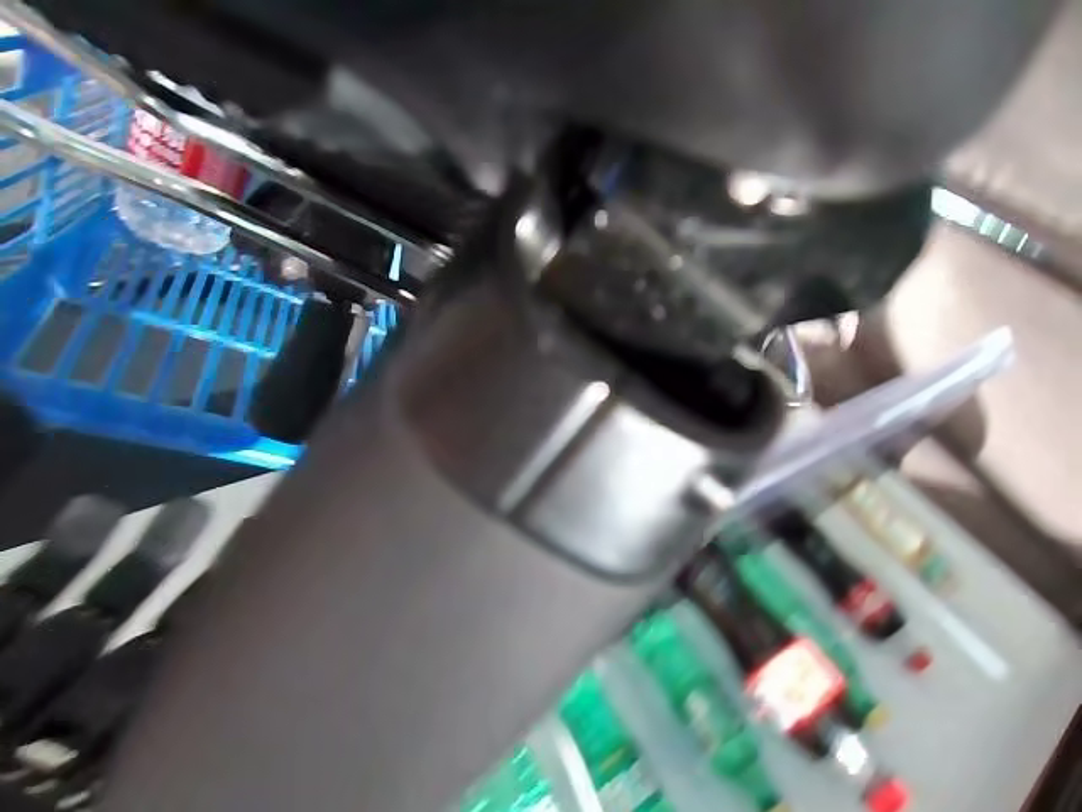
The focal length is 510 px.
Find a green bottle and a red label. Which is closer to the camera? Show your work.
Green bottle: pixel (700, 702), depth: about 52.1 cm
Red label: pixel (798, 684), depth: about 36.2 cm
Compare the depths: 36.2 < 52.1
Closer to the camera: red label
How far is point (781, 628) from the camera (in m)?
0.383
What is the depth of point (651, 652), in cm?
56.7
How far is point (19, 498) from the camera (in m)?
0.483
